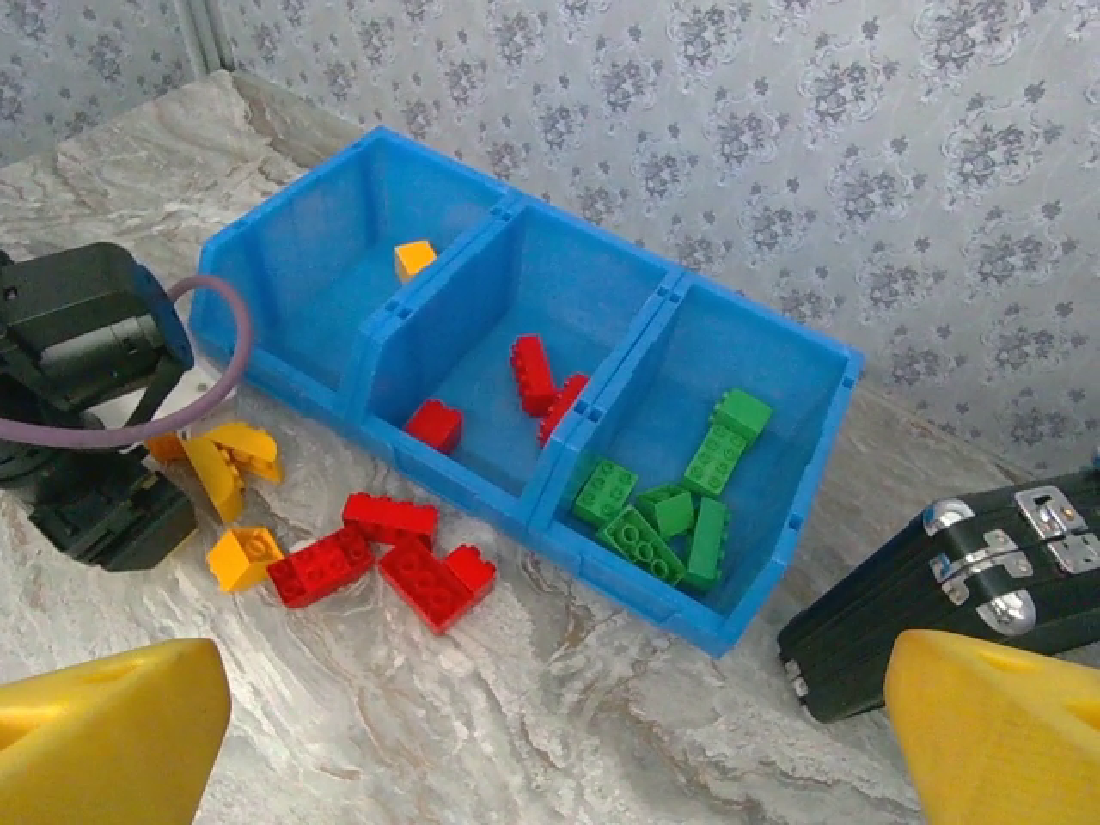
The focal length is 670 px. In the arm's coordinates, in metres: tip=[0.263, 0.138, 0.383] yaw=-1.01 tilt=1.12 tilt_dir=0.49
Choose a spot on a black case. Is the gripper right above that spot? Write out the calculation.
Black case: at (928, 593)
Spot straight below the gripper: below the image
Error right in the image: about 0.205 m
Error up in the image: about 0.098 m
Image right, in the arm's axes = (cos(yaw), sin(yaw)) = (cos(-1.01), sin(-1.01)) = (0.532, -0.847)
Image up, in the arm's axes = (-sin(yaw), cos(yaw)) = (0.847, 0.532)
Move = error right * image right + error up * image up = 0.205 * (0.532, -0.847) + 0.098 * (0.847, 0.532) = (0.192, -0.121) m
Goal = tip + move = (0.263, 0.138) + (0.192, -0.121) = (0.455, 0.017) m
Length of the move = sqrt(0.192^2 + (-0.121)^2) = 0.227 m
Lined up (within 0.02 m)? 0.227 >= 0.02, so no
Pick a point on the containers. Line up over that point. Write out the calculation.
Containers: at (619, 581)
Spot straight below the gripper: below the image
Error right in the image: about 0.084 m
Error up in the image: about 0.155 m
Image right, in the arm's axes = (cos(yaw), sin(yaw)) = (cos(-1.01), sin(-1.01)) = (0.532, -0.847)
Image up, in the arm's axes = (-sin(yaw), cos(yaw)) = (0.847, 0.532)
Move = error right * image right + error up * image up = 0.084 * (0.532, -0.847) + 0.155 * (0.847, 0.532) = (0.176, 0.011) m
Goal = tip + move = (0.263, 0.138) + (0.176, 0.011) = (0.439, 0.149) m
Length of the move = sqrt(0.176^2 + 0.011^2) = 0.176 m
Already lined up (within 0.02 m)? 0.176 >= 0.02, so no
